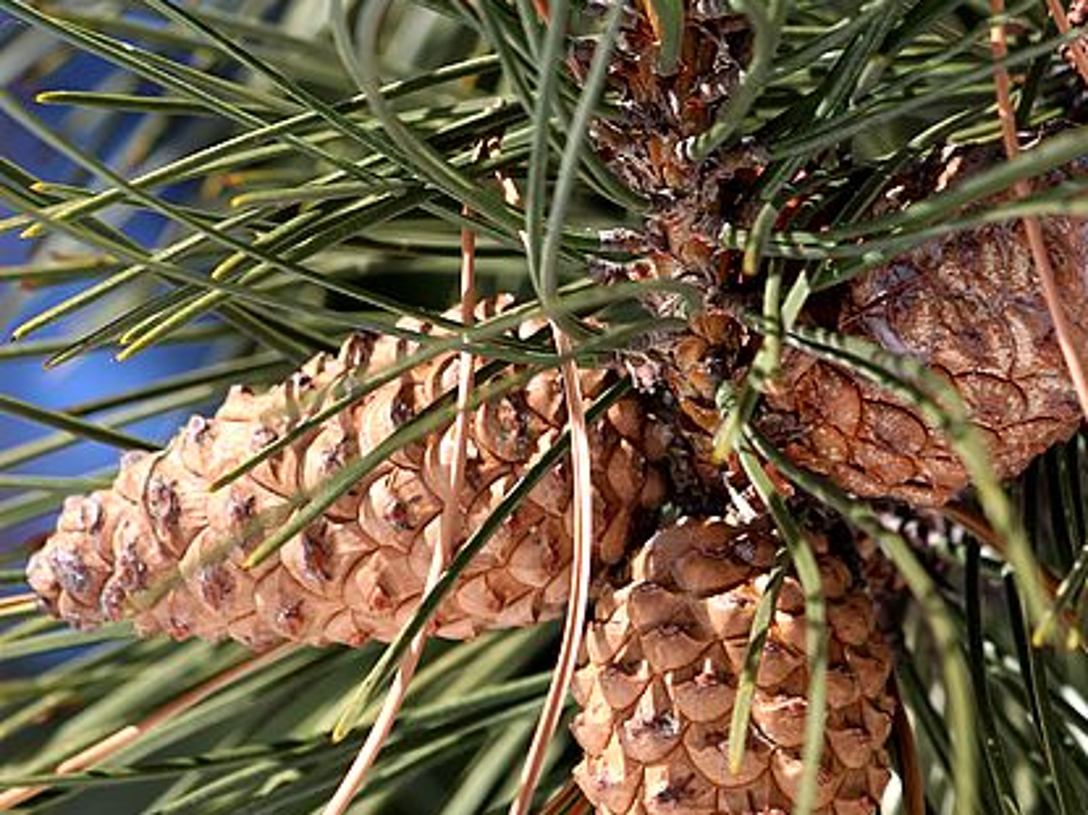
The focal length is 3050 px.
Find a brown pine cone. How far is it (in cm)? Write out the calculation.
Location: (365, 530)
Edges: (30, 562), (648, 457)
Size in the image = sqrt((648 - 30)^2 + (562 - 457)^2) = 627 px
Real size: about 8.2 cm
Distance = focal length * real size / size in the image = 3050 * 8.2 / 627 = 39.9 cm
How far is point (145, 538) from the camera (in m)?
0.408
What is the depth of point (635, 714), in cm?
37.8
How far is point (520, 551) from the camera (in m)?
0.396
